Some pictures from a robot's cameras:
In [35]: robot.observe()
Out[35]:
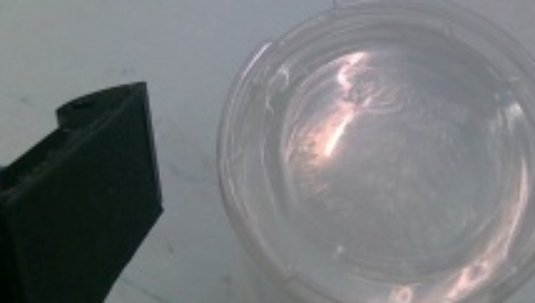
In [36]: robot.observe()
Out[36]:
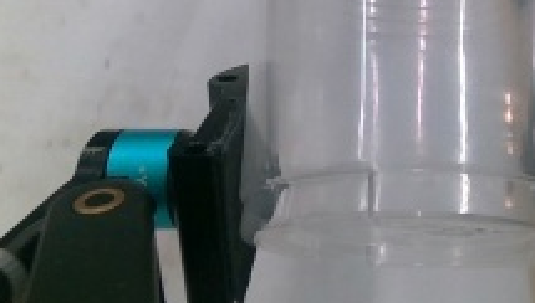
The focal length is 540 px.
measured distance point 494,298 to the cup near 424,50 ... 161 mm
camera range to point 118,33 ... 284 mm
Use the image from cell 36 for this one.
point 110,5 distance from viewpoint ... 294 mm
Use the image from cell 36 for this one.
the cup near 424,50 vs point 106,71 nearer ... the cup near 424,50
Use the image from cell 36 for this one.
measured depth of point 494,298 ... 209 mm
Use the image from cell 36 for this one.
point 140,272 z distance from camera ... 63 mm
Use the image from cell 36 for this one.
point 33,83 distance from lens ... 267 mm
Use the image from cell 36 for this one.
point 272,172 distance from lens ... 88 mm
